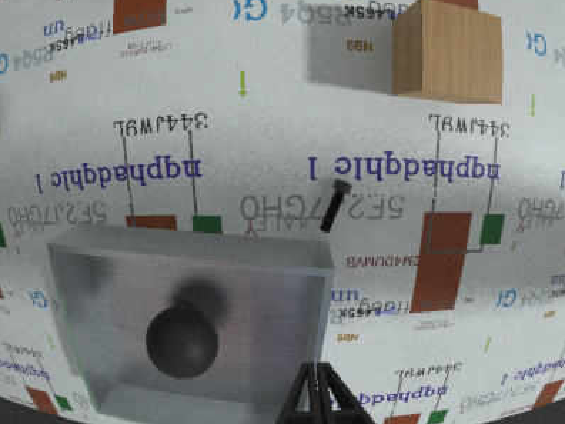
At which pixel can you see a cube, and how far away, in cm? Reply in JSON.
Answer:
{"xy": [447, 54], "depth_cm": 11.6}

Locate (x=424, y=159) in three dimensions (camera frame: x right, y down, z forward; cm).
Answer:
(7.7, -2.9, 16.8)

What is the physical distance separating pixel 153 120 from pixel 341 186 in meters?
0.10

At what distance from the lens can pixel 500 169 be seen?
16.8 centimetres

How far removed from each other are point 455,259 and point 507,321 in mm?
80

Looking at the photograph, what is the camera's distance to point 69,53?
15.3cm

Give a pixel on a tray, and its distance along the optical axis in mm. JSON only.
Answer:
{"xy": [234, 301], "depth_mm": 190}

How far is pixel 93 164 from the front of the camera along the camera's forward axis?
0.17m

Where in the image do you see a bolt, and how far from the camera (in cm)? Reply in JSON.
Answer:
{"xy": [336, 203], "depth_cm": 16.8}

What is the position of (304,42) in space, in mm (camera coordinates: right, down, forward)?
(11, -85, 153)

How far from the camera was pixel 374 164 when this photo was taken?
0.557 feet

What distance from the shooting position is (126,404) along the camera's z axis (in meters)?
0.20

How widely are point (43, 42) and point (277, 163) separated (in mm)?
165

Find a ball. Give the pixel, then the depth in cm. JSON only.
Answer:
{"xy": [181, 341], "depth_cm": 15.6}

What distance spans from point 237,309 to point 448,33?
0.18 meters

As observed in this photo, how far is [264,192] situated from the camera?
175mm

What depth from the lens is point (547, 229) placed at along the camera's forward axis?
17.8cm

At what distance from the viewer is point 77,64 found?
0.15 m
